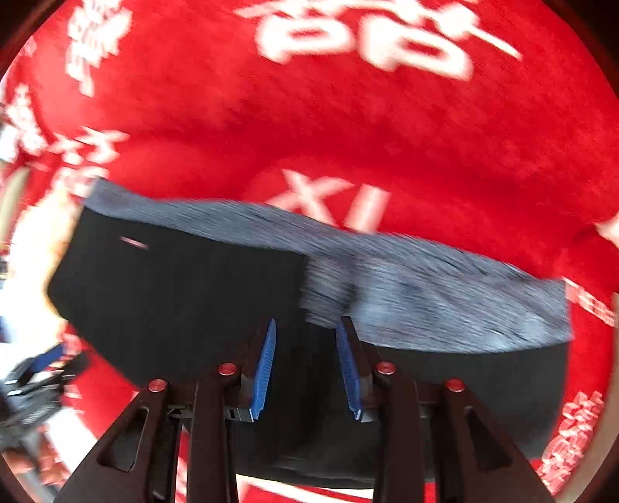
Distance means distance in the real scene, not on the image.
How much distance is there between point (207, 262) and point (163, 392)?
0.105 meters

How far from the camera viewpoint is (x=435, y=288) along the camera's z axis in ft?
0.367

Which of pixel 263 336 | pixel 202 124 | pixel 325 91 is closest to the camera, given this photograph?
pixel 263 336

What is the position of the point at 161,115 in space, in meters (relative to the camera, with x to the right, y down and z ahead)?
(-0.155, -0.159, 0.189)

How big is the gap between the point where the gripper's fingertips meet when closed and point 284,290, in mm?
24

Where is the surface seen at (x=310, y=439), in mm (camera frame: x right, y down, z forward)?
(3, 94, 101)

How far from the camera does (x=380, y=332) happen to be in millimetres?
113

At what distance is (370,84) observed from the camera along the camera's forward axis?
116 millimetres

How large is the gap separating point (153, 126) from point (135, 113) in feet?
0.100

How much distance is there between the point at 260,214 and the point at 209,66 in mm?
131

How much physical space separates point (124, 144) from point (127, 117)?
8.1cm

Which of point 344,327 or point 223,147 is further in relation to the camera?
point 223,147

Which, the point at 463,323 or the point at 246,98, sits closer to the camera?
the point at 463,323

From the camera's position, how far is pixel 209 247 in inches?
6.18

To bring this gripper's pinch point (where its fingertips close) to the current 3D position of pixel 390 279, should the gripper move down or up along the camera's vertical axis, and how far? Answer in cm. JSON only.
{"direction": "up", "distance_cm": 2.7}

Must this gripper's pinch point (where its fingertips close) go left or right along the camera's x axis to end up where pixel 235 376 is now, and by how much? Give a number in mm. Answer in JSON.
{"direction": "left", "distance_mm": 23}

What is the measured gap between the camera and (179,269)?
15.4cm

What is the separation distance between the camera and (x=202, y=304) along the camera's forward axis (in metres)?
0.141

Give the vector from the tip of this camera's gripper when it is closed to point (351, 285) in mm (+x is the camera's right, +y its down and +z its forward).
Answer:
(24, -24, -5)

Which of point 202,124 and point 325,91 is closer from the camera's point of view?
point 325,91

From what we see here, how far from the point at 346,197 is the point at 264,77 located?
118mm

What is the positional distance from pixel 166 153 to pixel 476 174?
1.081 ft

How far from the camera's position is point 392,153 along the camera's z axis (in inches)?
6.70

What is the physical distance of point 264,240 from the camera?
0.148 m

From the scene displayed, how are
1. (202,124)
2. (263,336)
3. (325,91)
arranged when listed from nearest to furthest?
1. (263,336)
2. (325,91)
3. (202,124)

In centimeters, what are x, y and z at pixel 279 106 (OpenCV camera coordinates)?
(-1.9, -12.1, 15.7)

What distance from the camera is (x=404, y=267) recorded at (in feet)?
0.392
